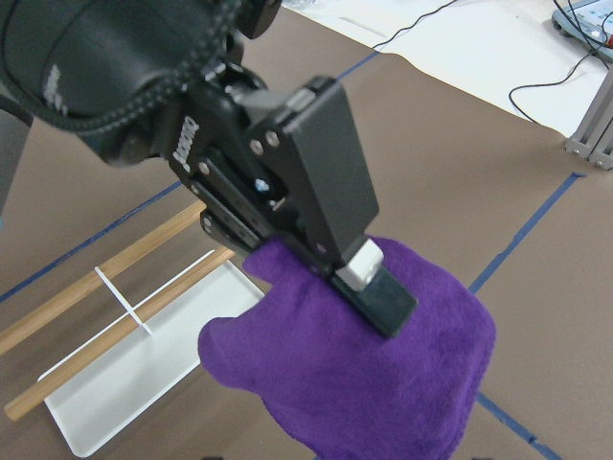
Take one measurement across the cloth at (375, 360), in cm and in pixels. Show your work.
True span ≈ 9.6 cm
Edges: (269, 293), (468, 418)
Apparent span = sqrt((468 - 269)^2 + (418 - 293)^2) = 235 px
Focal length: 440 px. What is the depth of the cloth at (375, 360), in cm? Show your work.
Distance from the camera = focal length * true span / apparent span = 440 * 9.6 / 235 = 18.0 cm
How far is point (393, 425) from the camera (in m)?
0.174
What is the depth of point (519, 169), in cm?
61.5
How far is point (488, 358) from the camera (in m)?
0.180
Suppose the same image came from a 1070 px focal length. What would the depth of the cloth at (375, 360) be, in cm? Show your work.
Distance from the camera = focal length * true span / apparent span = 1070 * 9.6 / 235 = 43.7 cm
